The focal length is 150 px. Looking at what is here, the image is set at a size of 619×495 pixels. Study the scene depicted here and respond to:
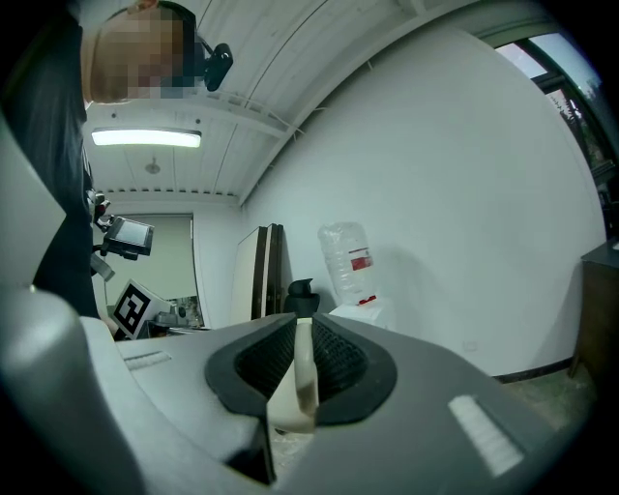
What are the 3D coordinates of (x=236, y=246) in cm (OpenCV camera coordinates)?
(-132.9, 1.9, 253.1)

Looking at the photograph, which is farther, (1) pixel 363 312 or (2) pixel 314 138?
(2) pixel 314 138

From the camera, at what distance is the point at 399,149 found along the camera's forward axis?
2.656 feet

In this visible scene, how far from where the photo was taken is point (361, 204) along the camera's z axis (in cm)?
106.5

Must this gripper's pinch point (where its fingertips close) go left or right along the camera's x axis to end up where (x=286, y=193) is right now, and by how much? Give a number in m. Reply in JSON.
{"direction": "left", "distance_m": 0.265}

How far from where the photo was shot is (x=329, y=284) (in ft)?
4.337

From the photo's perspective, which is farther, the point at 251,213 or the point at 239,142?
the point at 251,213

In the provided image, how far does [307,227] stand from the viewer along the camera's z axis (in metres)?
1.500

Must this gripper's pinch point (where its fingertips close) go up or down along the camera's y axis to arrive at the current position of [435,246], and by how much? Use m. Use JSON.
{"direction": "up", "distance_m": 0.047}

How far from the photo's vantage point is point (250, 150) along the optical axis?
1.745 m

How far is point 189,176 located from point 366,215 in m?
2.544

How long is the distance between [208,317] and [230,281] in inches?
27.55

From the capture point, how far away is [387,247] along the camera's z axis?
934 millimetres

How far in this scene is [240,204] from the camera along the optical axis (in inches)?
105.91

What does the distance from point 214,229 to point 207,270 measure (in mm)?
727

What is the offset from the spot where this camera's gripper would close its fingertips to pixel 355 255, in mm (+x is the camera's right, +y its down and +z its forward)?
(240, 1, 605)

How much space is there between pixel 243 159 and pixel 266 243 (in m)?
1.326

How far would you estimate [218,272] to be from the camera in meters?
2.224

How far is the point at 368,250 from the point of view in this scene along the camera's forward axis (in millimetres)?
751

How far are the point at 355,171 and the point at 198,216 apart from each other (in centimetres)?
258.5

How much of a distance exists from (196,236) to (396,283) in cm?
281.6

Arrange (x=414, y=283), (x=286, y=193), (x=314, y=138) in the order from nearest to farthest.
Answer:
1. (x=414, y=283)
2. (x=314, y=138)
3. (x=286, y=193)

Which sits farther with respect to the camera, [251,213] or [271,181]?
[251,213]

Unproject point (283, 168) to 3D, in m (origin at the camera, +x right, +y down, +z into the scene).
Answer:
(-0.327, -1.001, 1.777)

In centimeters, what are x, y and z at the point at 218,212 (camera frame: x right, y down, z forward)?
(-169.5, -61.5, 245.3)

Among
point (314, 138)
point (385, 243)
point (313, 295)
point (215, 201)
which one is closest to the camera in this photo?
point (385, 243)

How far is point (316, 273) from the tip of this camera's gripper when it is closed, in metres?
1.342
